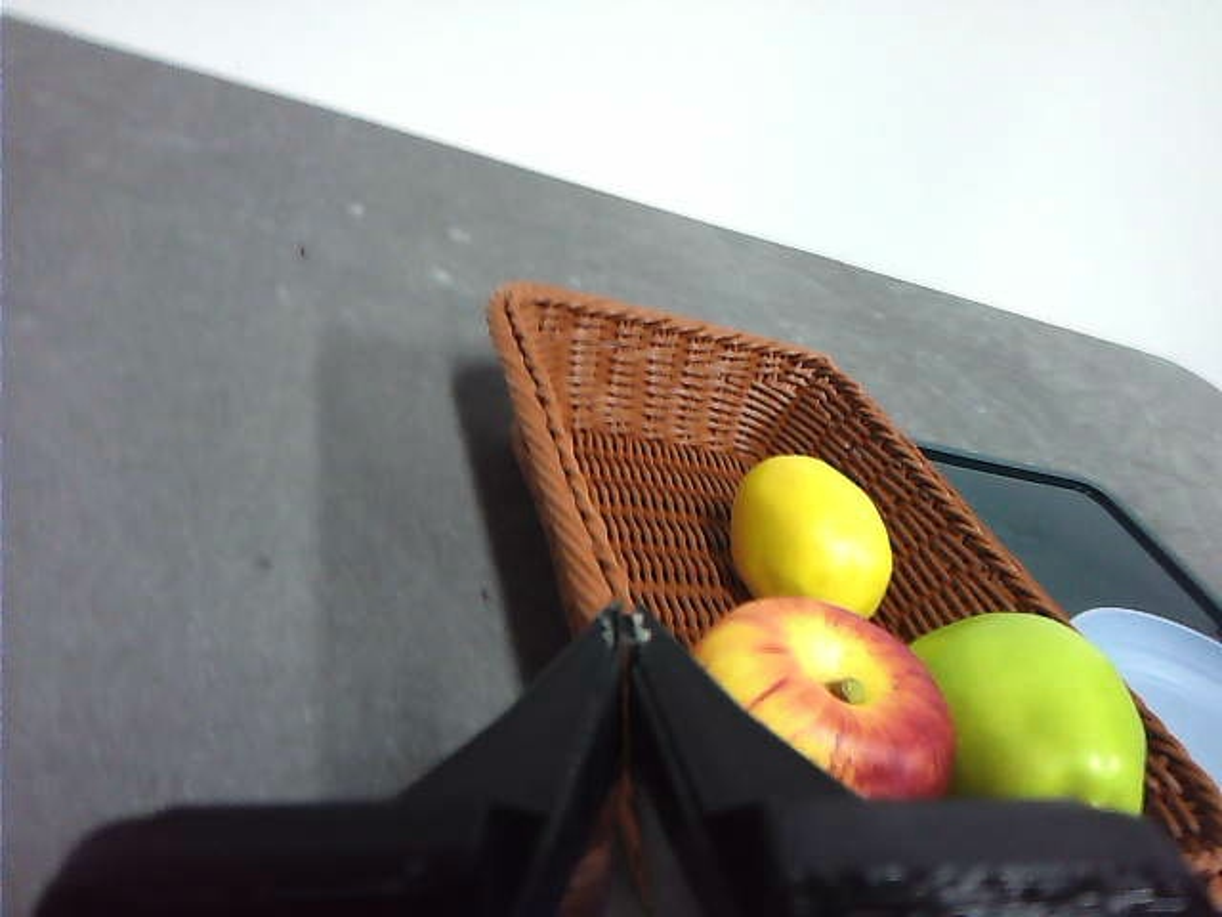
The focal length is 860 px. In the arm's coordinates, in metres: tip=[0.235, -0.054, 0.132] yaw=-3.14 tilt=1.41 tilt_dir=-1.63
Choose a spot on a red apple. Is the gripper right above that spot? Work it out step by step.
Red apple: at (831, 692)
Where the gripper would land: below the picture
Error right in the picture ≈ 0.076 m
Error up in the picture ≈ 0.071 m
Picture right, in the arm's axes = (cos(yaw), sin(yaw)) = (cos(-3.14), sin(-3.14)) = (-1.000, -0.002)
Picture up, in the arm's axes = (-sin(yaw), cos(yaw)) = (0.002, -1.000)
Move = error right × picture right + error up × picture up = 0.076 × (-1.000, -0.002) + 0.071 × (0.002, -1.000) = (-0.076, -0.071) m
New position = tip + move = (0.235, -0.054) + (-0.076, -0.071) = (0.159, -0.125) m
Distance to move = √((-0.076)² + (-0.071)²) = 0.104 m
Lined up (within 0.02 m)? 0.104 ≥ 0.02, so no
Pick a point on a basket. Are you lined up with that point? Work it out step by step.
Basket: at (632, 430)
Where the gripper would land: below the picture
Error right in the picture ≈ 0.044 m
Error up in the picture ≈ 0.280 m
Picture right, in the arm's axes = (cos(yaw), sin(yaw)) = (cos(-3.14), sin(-3.14)) = (-1.000, -0.002)
Picture up, in the arm's axes = (-sin(yaw), cos(yaw)) = (0.002, -1.000)
Move = error right × picture right + error up × picture up = 0.044 × (-1.000, -0.002) + 0.280 × (0.002, -1.000) = (-0.043, -0.280) m
New position = tip + move = (0.235, -0.054) + (-0.043, -0.280) = (0.192, -0.334) m
Distance to move = √((-0.043)² + (-0.280)²) = 0.283 m
Lined up (within 0.02 m)? 0.283 ≥ 0.02, so no
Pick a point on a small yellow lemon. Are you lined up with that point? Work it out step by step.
Small yellow lemon: at (810, 533)
Where the gripper would land: below the picture
Error right in the picture ≈ 0.096 m
Error up in the picture ≈ 0.167 m
Picture right, in the arm's axes = (cos(yaw), sin(yaw)) = (cos(-3.14), sin(-3.14)) = (-1.000, -0.002)
Picture up, in the arm's axes = (-sin(yaw), cos(yaw)) = (0.002, -1.000)
Move = error right × picture right + error up × picture up = 0.096 × (-1.000, -0.002) + 0.167 × (0.002, -1.000) = (-0.096, -0.167) m
New position = tip + move = (0.235, -0.054) + (-0.096, -0.167) = (0.139, -0.221) m
Distance to move = √((-0.096)² + (-0.167)²) = 0.193 m
Lined up (within 0.02 m)? 0.193 ≥ 0.02, so no
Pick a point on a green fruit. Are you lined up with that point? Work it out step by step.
Green fruit: at (1033, 711)
Where the gripper would land: below the picture
Error right in the picture ≈ 0.136 m
Error up in the picture ≈ 0.080 m
Picture right, in the arm's axes = (cos(yaw), sin(yaw)) = (cos(-3.14), sin(-3.14)) = (-1.000, -0.002)
Picture up, in the arm's axes = (-sin(yaw), cos(yaw)) = (0.002, -1.000)
Move = error right × picture right + error up × picture up = 0.136 × (-1.000, -0.002) + 0.080 × (0.002, -1.000) = (-0.136, -0.080) m
New position = tip + move = (0.235, -0.054) + (-0.136, -0.080) = (0.099, -0.134) m
Distance to move = √((-0.136)² + (-0.080)²) = 0.158 m
Lined up (within 0.02 m)? 0.158 ≥ 0.02, so no
